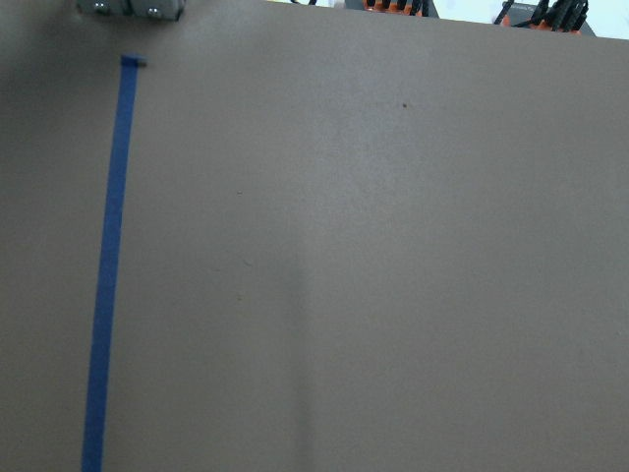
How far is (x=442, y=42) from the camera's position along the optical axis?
0.345 metres

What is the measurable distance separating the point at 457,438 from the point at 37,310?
0.812 ft

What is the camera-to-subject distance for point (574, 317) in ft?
0.984

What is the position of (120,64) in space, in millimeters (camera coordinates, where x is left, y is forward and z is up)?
(127, 295, 111)

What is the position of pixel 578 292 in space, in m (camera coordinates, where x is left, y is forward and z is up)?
(-0.177, 0.305, -0.039)

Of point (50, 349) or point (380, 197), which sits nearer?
point (50, 349)

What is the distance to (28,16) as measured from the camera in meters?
0.294

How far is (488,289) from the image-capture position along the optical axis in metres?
0.295

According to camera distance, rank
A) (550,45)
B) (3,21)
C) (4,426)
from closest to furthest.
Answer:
(4,426)
(3,21)
(550,45)

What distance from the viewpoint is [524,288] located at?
30.0cm

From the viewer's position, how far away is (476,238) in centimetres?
30.4

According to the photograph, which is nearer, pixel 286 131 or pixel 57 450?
pixel 57 450

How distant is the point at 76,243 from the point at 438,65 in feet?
0.902

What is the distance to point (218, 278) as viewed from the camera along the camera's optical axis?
0.268 meters

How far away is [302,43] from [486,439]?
28.5 centimetres

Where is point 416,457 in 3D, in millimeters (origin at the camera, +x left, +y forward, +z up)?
(-57, 259, -127)

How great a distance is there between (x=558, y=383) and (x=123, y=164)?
0.303 metres

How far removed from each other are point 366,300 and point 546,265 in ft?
0.426

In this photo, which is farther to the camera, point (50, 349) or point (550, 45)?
point (550, 45)

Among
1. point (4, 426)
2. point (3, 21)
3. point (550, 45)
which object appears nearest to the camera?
point (4, 426)

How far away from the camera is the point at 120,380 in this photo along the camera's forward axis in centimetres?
24.4

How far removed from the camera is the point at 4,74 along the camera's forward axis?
281 millimetres

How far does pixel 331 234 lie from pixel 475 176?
11.3 cm
